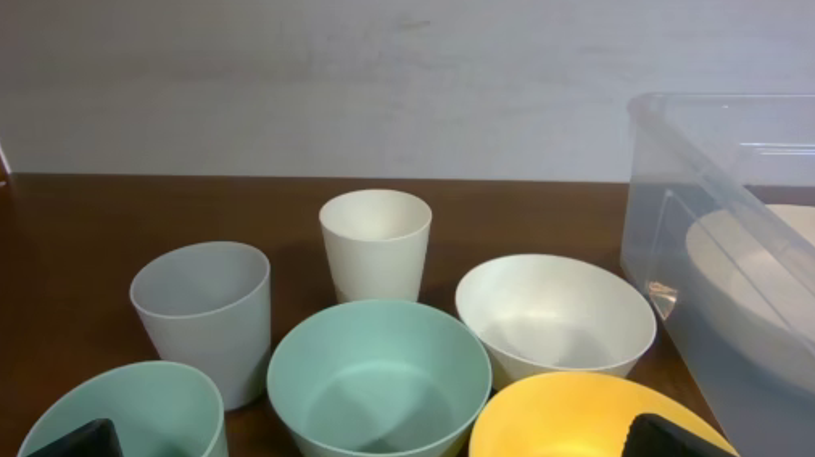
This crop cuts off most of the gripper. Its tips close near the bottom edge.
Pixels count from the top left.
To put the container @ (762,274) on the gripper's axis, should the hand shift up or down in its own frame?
Down.
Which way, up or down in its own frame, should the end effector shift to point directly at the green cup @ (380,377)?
Down.
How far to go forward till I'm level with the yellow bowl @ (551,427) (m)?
0.140 m.
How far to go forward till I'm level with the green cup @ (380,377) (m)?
0.195 m.
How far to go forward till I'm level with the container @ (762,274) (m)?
0.140 m.
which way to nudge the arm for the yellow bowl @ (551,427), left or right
Right.
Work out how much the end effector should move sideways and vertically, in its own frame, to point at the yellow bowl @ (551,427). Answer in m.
Right: 0.092 m, then down: 0.130 m.
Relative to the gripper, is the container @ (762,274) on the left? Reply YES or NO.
NO.
